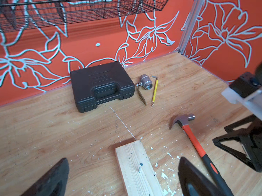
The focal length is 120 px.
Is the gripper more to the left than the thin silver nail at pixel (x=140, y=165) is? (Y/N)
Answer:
Y
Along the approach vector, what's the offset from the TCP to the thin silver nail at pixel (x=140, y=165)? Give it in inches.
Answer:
Around 4.1 in
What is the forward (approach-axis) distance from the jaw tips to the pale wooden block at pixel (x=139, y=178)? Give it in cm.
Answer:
Around 11.0 cm
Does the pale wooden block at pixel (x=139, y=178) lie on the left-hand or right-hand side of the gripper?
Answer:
Right
